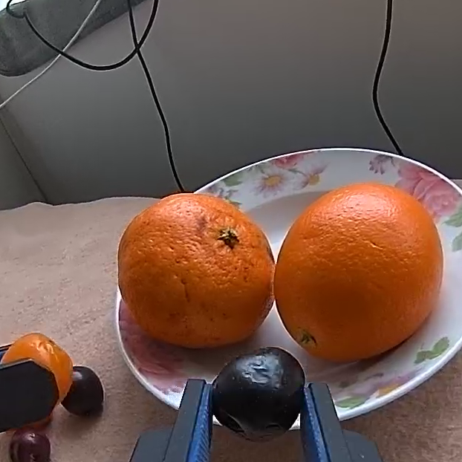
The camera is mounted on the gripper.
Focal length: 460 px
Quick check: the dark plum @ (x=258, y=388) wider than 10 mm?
yes

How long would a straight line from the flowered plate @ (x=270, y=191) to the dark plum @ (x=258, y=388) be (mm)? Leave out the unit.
178

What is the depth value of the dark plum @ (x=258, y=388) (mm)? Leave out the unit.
111

